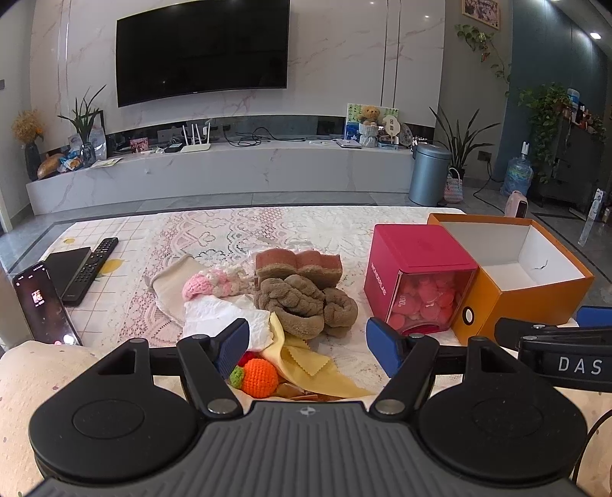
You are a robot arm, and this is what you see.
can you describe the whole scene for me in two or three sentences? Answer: a black gripper reaches toward a table covered with a lacy cloth, where a pile of soft items sits near a pink box and an open orange box. a remote and a phone are off to the left. behind the table is a living room with a big tv on a marble-look wall, a long low ledge and several plants.
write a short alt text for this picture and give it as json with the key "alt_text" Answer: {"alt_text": "a robot gripper in front of a table with cloth items, a pink box and an open orange box, in a living room with a wall-mounted tv"}
For the remote at pixel x=90, y=268 and the point at pixel x=302, y=302, which is farther from the camera? Reply in plain English. Answer: The remote.
What's the camera depth reading for the spot at x=221, y=237? Report lengths in centimetres. Reply in plain English. Answer: The spot at x=221, y=237 sits about 57.7 cm away.
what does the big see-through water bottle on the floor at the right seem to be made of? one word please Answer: plastic
